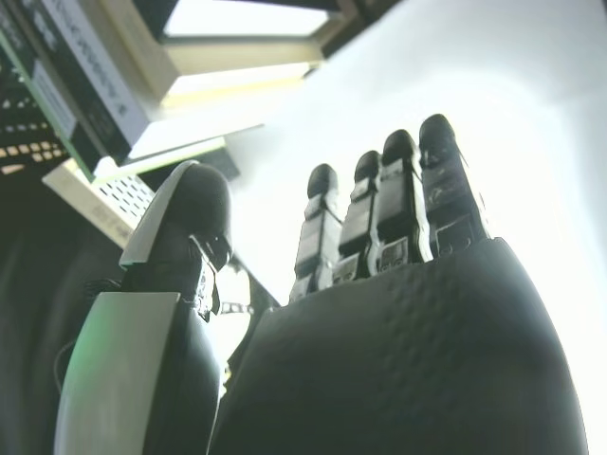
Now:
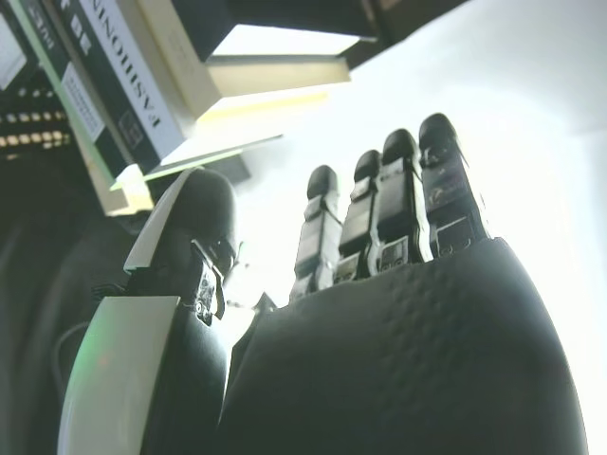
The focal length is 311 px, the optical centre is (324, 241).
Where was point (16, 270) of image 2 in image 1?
[18, 284]
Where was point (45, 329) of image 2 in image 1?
[50, 341]
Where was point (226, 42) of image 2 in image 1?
[178, 18]
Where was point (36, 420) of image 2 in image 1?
[47, 432]
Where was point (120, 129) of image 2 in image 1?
[92, 122]
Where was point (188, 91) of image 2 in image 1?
[149, 74]
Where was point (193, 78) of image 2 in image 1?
[152, 59]
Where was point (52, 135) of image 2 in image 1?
[40, 146]
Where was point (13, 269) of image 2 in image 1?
[15, 284]
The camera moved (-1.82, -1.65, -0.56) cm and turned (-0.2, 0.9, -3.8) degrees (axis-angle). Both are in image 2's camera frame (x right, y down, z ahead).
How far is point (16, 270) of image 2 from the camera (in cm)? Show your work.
Match in image 1: (18, 284)
Lens distortion: too large to triangulate
Depth by eye ≈ 74.9 cm
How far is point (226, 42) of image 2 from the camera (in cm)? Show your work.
Match in image 1: (178, 18)
Lens distortion: small
Corrected for the turn = (178, 18) rotated by (0.2, -0.9, 3.8) degrees = (187, 5)
Disparity in x = 187 - 226 = -39 px
Pixels from centre = 187 - 324 = -137 px
Depth = (focal length × move right - pixels from centre × move ahead) / disparity = (311 × (-1.82) - (-137) × (-0.56)) / (-39) = (-566.02 - 76.72) / (-39) = -642.74 / (-39) = 16.5 cm
